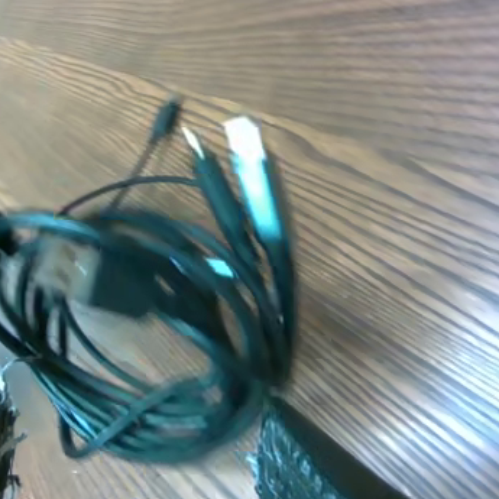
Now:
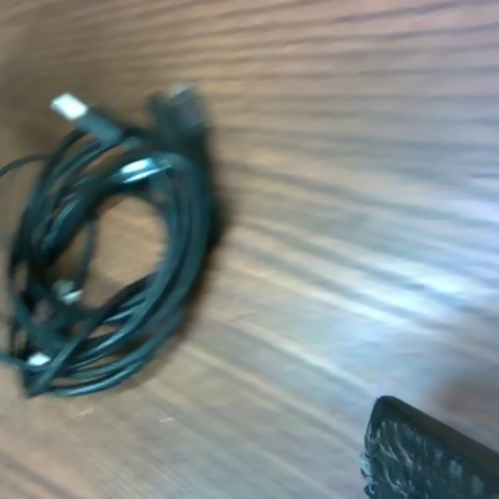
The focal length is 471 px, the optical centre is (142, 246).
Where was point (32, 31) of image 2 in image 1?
[306, 38]
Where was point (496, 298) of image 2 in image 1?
out of view
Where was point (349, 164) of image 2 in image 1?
out of view
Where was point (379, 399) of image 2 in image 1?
on the gripper
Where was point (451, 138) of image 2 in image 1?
out of view
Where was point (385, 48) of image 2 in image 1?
out of view
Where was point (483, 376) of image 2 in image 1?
out of view
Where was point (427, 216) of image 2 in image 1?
out of view
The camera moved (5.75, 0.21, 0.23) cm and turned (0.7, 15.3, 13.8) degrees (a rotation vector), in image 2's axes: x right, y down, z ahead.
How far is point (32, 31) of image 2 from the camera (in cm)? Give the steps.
Same point in image 1: (306, 38)
Lens distortion: small
Corrected for the turn = (306, 38) rotated by (-0.7, -15.3, -13.8) degrees = (125, 36)
Disparity in x = 125 - 32 = 93 px
Pixels from centre = 125 - 142 = -17 px
Depth = (focal length × move right - pixels from centre × move ahead) / disparity = (471 × 5.75 - (-17) × 0.23) / 93 = (2708.25 - (-3.91)) / 93 = 2712.16 / 93 = 29.2 cm
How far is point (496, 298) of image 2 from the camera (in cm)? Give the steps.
Same point in image 1: out of view, so can't triangulate
Depth ≈ 13.5 cm
